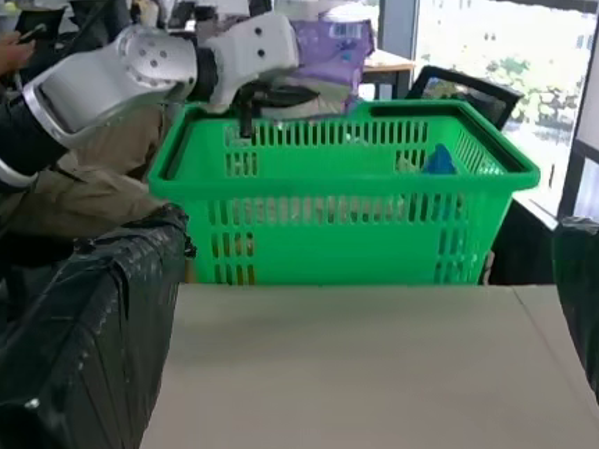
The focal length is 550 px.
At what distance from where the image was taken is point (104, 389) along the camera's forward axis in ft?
0.22

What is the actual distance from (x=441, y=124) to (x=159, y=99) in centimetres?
49.2

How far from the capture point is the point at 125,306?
7.3cm

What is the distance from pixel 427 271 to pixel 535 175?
0.15 meters

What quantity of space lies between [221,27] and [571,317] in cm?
39.5

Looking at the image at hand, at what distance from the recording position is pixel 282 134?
0.80m

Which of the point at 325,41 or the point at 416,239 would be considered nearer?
the point at 325,41

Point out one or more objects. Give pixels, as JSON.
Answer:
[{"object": "bright-green slotted plastic basket", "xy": [346, 195]}]

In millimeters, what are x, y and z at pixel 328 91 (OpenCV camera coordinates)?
(24, -110, 448)

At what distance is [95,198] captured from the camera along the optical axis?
0.90 meters

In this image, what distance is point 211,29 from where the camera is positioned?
42.1 cm

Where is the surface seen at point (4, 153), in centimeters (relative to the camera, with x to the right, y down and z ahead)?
(-21.0, -5.1, 39.2)

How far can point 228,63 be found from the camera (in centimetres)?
41.7

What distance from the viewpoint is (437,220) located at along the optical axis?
57.9 cm

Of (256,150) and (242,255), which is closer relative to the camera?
(242,255)

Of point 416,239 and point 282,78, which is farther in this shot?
point 416,239

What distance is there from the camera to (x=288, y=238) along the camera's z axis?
1.931 feet

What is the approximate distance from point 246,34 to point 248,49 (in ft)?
0.04
